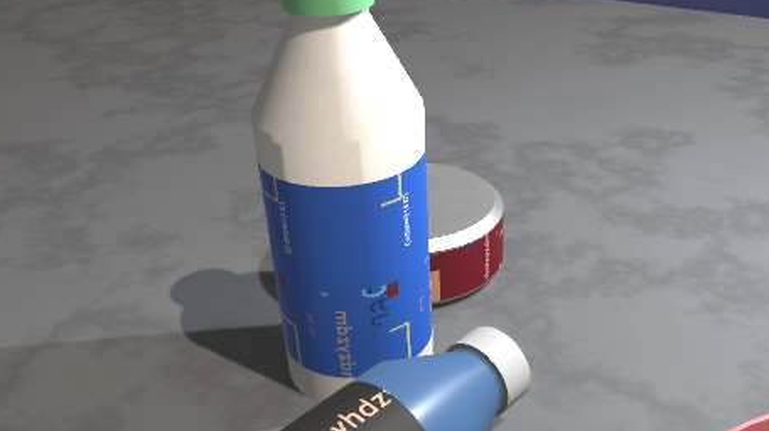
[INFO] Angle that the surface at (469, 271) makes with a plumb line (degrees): 0
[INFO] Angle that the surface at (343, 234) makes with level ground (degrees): 90
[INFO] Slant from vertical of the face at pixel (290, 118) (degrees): 28
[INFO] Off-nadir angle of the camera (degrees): 61
